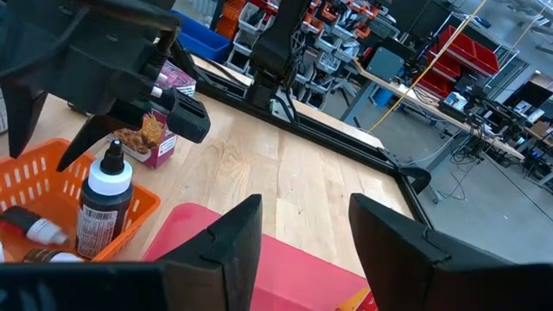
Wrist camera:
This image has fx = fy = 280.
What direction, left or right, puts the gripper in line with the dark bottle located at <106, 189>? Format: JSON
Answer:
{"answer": "left"}
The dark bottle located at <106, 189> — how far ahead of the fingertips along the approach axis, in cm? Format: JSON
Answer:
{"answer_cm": 8.0}
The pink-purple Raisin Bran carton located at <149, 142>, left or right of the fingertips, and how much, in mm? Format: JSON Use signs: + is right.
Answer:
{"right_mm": -161}
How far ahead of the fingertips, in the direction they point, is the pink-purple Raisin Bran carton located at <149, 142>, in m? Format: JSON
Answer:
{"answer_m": 0.212}
